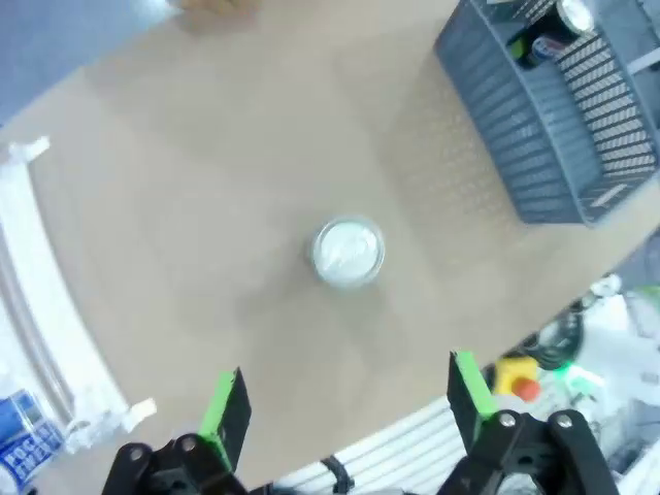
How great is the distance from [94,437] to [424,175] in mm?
529

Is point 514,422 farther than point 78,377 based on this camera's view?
No

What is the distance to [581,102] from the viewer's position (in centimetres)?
46.1

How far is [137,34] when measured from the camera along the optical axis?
0.368m

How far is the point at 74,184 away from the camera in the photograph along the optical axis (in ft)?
1.202

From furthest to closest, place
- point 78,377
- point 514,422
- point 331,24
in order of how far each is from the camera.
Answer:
1. point 331,24
2. point 78,377
3. point 514,422

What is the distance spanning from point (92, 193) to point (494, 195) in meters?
0.501

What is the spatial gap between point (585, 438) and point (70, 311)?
48.1 cm

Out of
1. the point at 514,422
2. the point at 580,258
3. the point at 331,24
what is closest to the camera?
the point at 514,422

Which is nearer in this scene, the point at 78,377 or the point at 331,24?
the point at 78,377

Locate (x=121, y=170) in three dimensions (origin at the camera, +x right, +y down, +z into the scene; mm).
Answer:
(-253, -112, 376)

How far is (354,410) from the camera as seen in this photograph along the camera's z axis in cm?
43.0

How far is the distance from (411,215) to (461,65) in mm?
199

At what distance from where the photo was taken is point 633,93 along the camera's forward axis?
0.366 meters

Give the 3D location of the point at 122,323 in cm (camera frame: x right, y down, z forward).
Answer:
(-25.1, 6.6, 38.2)

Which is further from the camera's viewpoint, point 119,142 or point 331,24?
point 331,24

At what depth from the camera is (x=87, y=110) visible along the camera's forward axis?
364mm

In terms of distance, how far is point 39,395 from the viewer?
0.356 meters

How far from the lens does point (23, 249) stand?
35.3 cm

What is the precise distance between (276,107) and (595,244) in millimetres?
499

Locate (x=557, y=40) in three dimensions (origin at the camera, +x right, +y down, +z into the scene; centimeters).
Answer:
(28.5, -29.3, 36.1)

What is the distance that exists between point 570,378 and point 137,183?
0.794 metres

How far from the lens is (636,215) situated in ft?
1.633
